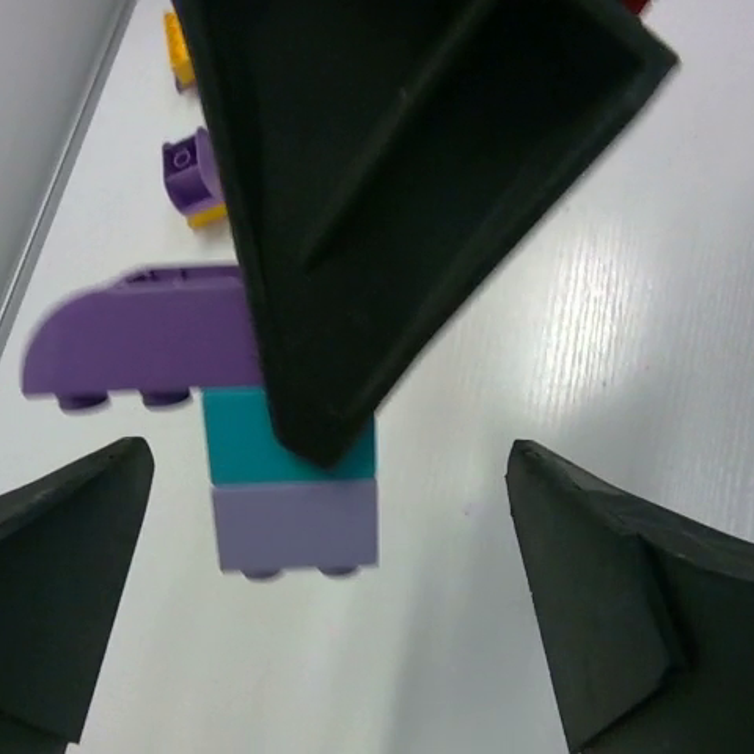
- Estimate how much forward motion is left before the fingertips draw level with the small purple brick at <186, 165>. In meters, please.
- About 0.322 meters
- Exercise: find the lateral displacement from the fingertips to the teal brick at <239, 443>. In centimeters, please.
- Left: 1.4 centimeters
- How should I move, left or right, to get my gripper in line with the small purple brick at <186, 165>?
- Left
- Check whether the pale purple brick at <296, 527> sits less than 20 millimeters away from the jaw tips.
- Nope
